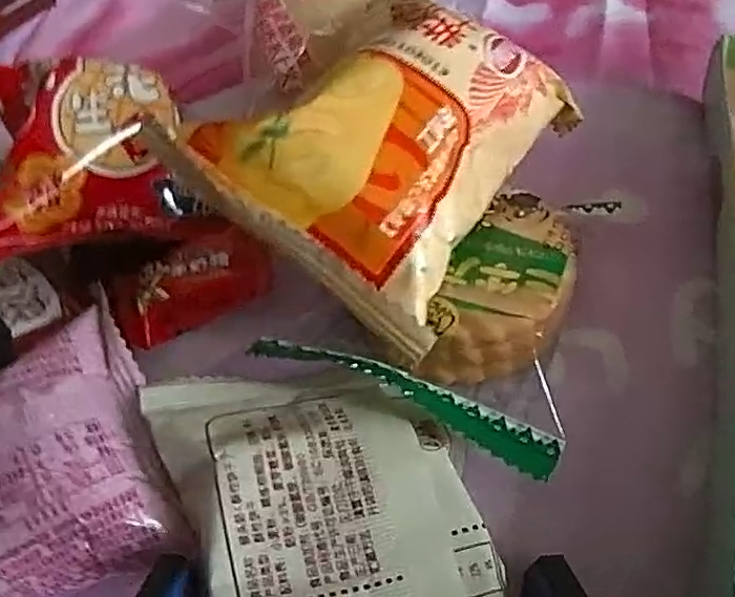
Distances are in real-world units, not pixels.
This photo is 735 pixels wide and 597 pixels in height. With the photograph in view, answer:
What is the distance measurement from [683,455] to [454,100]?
0.298 feet

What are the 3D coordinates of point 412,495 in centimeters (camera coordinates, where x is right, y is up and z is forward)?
(0.8, -3.4, 10.8)

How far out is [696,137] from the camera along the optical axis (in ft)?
0.608

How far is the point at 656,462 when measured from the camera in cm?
12.9

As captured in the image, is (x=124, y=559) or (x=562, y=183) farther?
(x=562, y=183)

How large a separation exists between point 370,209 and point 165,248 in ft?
0.228

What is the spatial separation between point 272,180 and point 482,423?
59 millimetres

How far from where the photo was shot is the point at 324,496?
10.5 centimetres

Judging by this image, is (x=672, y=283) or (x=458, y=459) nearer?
(x=458, y=459)

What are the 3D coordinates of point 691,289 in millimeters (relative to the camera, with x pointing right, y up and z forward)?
(84, 5, 153)

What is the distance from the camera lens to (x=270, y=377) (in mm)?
148

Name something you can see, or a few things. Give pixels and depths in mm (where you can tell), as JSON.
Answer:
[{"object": "white tray", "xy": [729, 329]}, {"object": "white snack packet", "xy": [345, 591], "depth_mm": 95}]

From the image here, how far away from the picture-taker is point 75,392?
4.64 inches

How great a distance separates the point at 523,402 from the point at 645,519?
38 mm

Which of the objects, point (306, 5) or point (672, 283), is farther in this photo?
point (306, 5)

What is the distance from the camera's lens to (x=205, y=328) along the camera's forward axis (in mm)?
157

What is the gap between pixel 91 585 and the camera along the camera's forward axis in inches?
4.90

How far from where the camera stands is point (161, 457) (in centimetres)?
11.9
